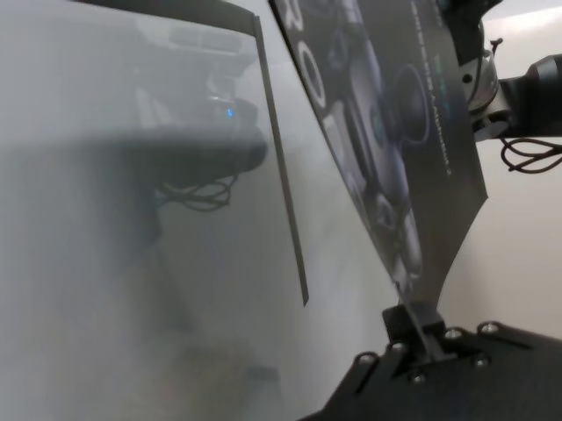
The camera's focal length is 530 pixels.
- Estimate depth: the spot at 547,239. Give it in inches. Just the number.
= 48.6
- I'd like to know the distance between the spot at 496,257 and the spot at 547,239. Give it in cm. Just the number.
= 11.8
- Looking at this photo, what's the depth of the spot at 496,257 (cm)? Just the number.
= 126.5
